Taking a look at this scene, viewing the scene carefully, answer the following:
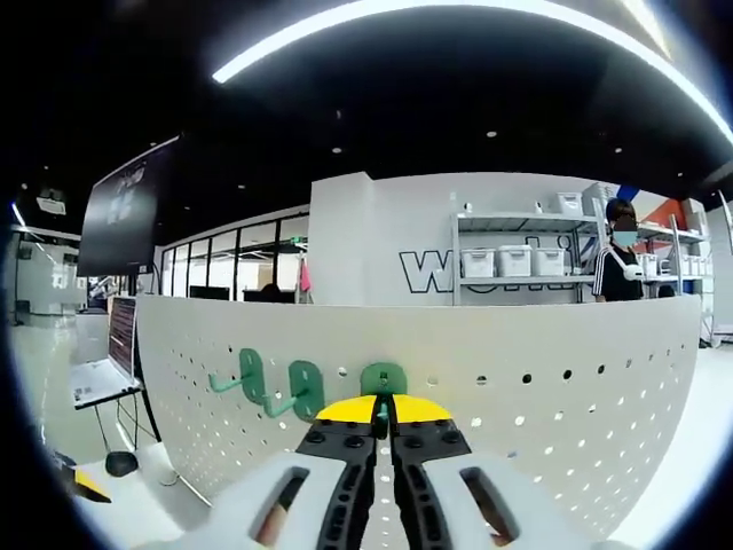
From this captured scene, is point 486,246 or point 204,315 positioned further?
point 486,246

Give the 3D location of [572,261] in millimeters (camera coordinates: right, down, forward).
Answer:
(2159, -225, 2100)

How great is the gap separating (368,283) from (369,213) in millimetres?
810

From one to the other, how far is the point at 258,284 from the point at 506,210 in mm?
3873

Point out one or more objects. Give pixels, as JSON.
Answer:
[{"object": "person", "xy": [620, 262]}, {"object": "laptop", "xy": [97, 378]}]

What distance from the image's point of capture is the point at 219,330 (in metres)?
0.166

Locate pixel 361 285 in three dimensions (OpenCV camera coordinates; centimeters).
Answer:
(-20.5, 4.5, 262.5)

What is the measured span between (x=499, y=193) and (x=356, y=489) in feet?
9.555

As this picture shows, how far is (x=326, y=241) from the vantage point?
2738 millimetres

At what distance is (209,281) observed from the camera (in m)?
4.226

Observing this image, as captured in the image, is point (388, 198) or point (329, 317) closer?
point (329, 317)

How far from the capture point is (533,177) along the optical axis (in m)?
2.271

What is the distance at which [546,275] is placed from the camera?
172.1 centimetres

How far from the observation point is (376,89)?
1624mm

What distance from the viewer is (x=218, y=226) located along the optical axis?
4043 mm

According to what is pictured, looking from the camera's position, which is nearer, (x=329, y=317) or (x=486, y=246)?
(x=329, y=317)

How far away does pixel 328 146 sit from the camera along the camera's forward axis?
2377 millimetres

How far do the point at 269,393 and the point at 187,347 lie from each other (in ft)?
0.413
